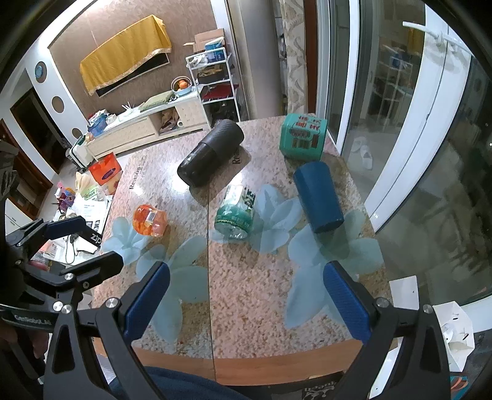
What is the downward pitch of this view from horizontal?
approx. 55°

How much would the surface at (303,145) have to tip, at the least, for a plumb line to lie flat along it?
approx. 29°

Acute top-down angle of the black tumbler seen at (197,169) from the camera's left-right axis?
approx. 53°

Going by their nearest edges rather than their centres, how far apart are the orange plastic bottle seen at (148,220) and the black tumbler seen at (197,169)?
approx. 7.7cm

